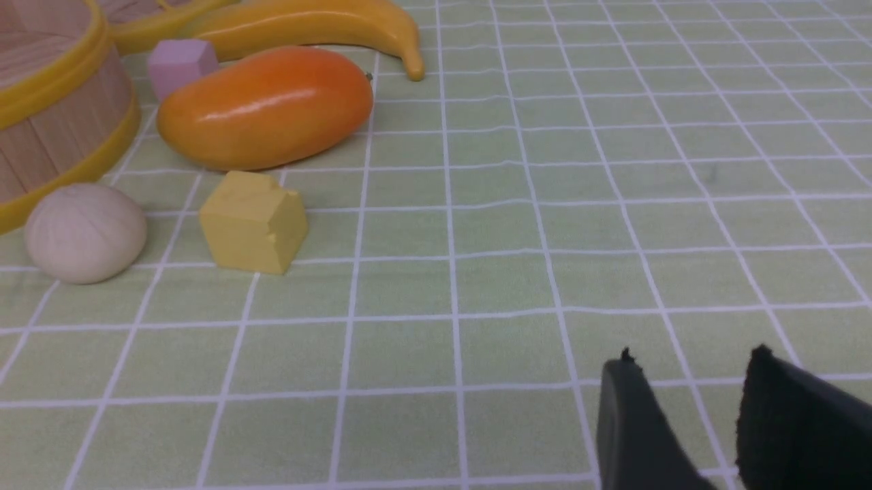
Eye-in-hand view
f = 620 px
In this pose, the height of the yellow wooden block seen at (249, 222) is 1.4 inches.
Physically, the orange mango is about 4.7 inches in length.
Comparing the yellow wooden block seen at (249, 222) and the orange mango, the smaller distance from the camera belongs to the yellow wooden block.
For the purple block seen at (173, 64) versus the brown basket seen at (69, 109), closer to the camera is the brown basket.
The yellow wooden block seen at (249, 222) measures 2.1 inches across.
